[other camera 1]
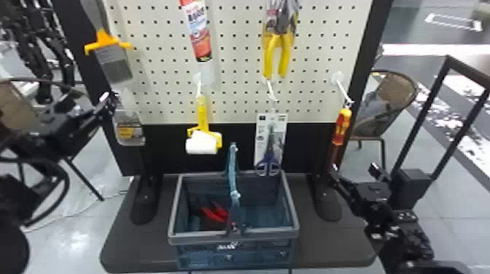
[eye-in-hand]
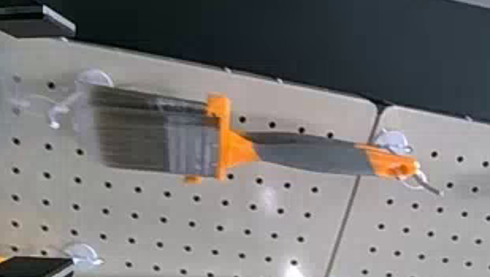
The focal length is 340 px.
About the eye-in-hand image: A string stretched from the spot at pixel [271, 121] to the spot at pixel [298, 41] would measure 8.5 centimeters.
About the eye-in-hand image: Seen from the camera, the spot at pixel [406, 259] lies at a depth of 38.3 centimeters.
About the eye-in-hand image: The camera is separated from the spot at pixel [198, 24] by 32.9 centimeters.
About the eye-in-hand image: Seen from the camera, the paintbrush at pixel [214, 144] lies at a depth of 22.7 centimeters.
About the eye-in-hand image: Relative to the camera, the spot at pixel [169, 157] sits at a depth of 23.6 centimeters.
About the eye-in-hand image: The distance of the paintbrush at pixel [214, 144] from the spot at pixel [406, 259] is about 28.5 centimeters.
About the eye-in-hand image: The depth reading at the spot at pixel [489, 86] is 37.7 centimeters.
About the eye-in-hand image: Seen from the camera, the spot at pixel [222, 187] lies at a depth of 34.1 centimeters.
